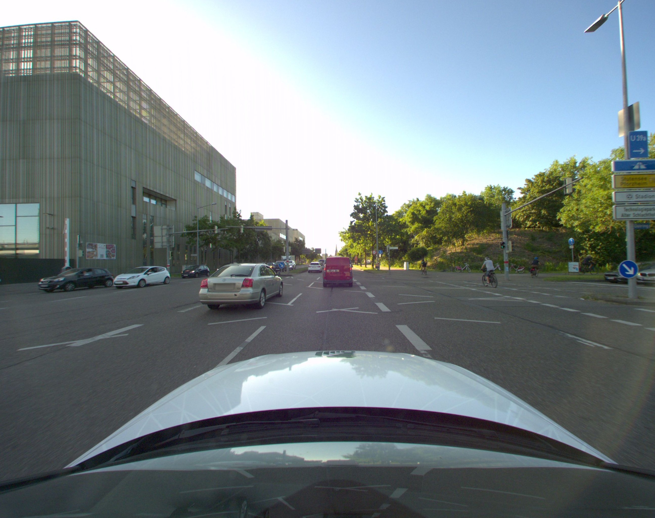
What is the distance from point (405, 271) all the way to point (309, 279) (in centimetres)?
1593

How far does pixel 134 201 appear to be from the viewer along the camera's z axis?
32.9 meters

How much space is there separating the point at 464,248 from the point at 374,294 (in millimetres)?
30808

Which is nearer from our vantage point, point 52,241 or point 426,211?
point 52,241

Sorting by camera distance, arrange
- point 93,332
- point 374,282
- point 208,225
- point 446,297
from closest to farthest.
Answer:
point 93,332 < point 446,297 < point 374,282 < point 208,225

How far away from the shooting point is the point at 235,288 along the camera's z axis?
6.66 meters

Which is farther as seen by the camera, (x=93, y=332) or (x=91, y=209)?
(x=91, y=209)

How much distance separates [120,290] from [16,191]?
24.7 m

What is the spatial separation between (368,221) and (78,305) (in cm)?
3522

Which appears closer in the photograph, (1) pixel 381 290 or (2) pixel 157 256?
(1) pixel 381 290

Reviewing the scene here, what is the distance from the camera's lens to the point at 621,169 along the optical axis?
807cm

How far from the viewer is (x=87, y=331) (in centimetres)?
528

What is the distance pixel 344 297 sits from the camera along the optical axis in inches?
390

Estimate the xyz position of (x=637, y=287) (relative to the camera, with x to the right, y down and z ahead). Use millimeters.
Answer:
(15802, 1511, 12667)

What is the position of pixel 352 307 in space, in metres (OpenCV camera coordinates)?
(0.64, 1.55, 7.66)

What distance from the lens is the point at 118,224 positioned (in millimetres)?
30319

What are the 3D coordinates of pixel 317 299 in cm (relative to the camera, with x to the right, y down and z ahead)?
(-59, 161, 945)

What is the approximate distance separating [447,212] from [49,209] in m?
48.7

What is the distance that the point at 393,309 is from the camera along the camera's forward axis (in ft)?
24.2

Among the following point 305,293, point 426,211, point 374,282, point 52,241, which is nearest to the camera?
point 305,293

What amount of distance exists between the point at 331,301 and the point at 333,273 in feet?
16.0

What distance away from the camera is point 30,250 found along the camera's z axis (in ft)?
94.1

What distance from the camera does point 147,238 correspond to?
34792mm
